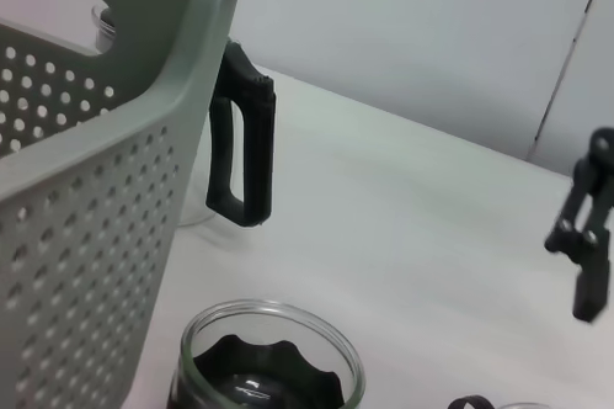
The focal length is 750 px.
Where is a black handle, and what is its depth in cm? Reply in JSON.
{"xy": [241, 85], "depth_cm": 43.5}
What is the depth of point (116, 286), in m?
0.245
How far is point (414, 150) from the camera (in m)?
0.757
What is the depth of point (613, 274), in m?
0.601
